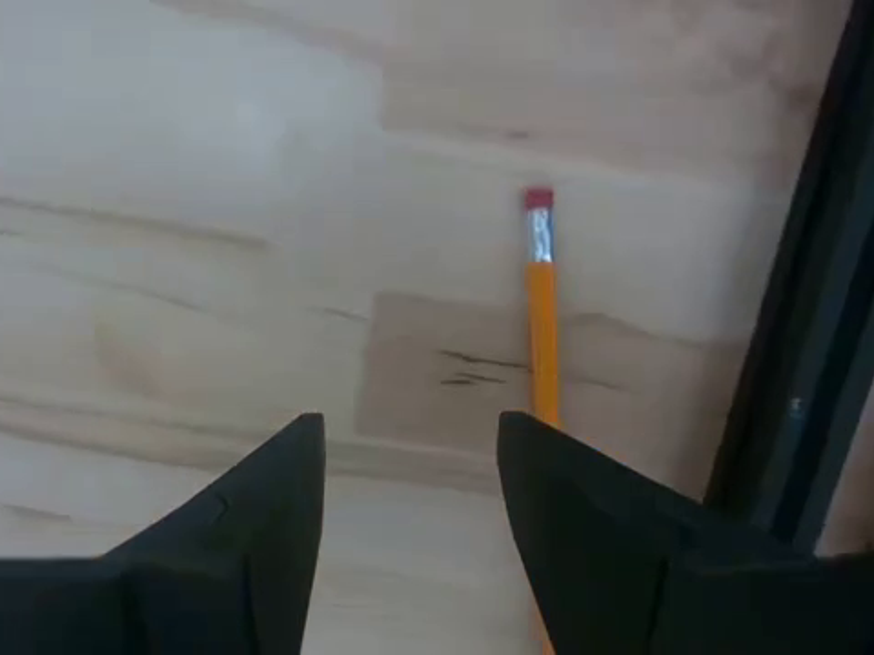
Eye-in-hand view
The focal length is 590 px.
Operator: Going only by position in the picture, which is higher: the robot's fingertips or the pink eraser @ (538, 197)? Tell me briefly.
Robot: In the picture, the pink eraser @ (538, 197) appears higher than the robot's fingertips.
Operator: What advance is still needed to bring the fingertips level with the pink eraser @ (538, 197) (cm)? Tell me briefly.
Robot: The along-axis distance from the fingertips to the pink eraser @ (538, 197) works out to 6.5cm.
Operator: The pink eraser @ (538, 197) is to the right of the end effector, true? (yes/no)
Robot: Yes.
